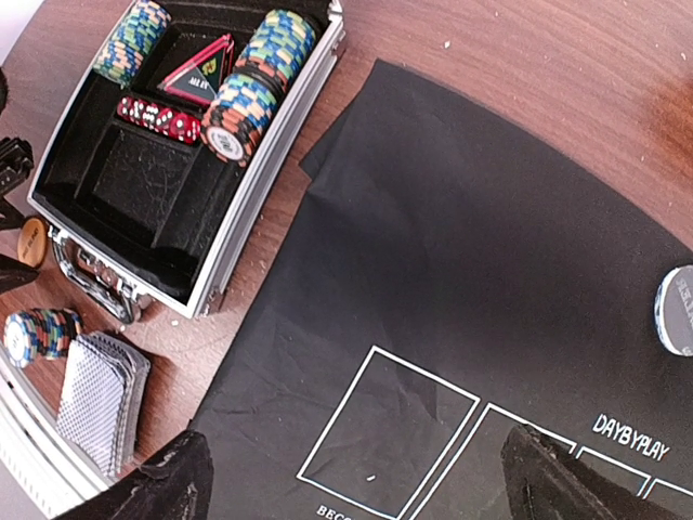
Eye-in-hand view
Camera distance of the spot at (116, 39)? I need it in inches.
Close to 8.3 inches.

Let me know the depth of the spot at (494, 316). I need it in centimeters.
19.5 centimeters or so.

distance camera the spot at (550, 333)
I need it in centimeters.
It's roughly 19.0 centimeters from the lens.

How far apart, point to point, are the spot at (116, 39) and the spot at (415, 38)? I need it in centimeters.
Best guess: 23.0 centimeters.

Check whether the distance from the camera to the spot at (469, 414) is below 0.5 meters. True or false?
True.

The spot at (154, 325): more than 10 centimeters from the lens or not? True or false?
True.

